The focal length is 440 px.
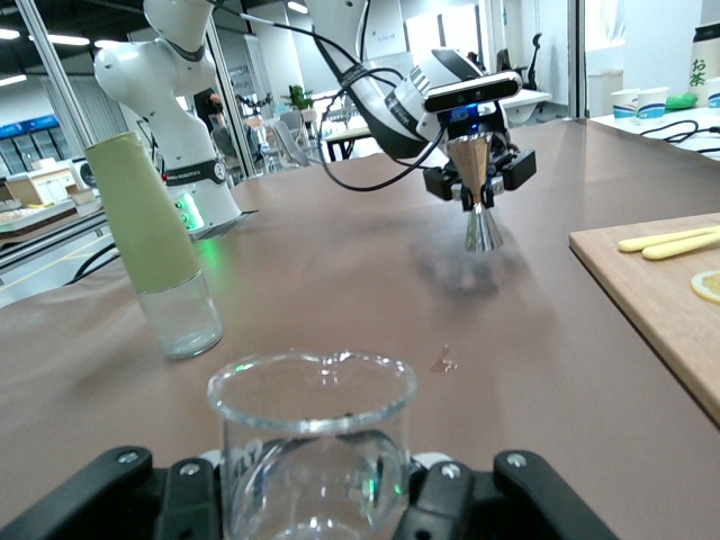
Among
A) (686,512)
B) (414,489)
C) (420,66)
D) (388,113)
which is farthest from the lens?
(388,113)

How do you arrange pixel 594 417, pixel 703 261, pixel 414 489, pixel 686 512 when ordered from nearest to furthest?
pixel 414 489
pixel 686 512
pixel 594 417
pixel 703 261

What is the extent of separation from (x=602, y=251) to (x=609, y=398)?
0.222 meters

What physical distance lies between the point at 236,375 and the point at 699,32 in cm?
158.0

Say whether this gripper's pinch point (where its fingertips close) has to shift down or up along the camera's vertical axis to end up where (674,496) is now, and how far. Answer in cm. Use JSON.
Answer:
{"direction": "down", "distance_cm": 6.1}

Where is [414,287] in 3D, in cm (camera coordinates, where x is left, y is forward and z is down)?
(-6.2, 52.6, 1.9)

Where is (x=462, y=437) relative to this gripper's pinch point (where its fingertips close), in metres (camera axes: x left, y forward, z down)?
(-0.080, 0.135, 0.054)

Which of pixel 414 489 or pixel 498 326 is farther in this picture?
pixel 498 326

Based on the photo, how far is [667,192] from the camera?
0.647 meters

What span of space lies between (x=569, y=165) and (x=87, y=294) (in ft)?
3.112

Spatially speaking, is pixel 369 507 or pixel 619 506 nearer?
pixel 369 507

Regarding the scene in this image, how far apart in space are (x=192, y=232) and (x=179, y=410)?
0.632m

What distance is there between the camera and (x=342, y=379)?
0.170 meters

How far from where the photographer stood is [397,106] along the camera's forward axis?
20.42 inches

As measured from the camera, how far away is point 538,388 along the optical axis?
1.073 feet

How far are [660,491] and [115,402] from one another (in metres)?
0.447

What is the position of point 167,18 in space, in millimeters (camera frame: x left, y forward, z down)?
(319, 702, -413)

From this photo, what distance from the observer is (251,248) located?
0.811 m

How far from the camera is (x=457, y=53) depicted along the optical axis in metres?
0.490

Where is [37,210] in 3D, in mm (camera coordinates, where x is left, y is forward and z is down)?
(1203, 1595, -226)

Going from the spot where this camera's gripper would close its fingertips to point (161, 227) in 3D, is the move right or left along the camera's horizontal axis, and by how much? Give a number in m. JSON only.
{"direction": "left", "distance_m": 0.190}

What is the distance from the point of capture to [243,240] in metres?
0.871

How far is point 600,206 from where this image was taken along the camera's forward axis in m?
0.650

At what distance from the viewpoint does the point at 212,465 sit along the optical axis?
0.118 meters

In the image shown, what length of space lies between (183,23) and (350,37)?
1.021ft

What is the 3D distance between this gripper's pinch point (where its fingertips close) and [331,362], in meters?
0.033

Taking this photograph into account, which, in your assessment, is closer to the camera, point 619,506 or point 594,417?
point 619,506
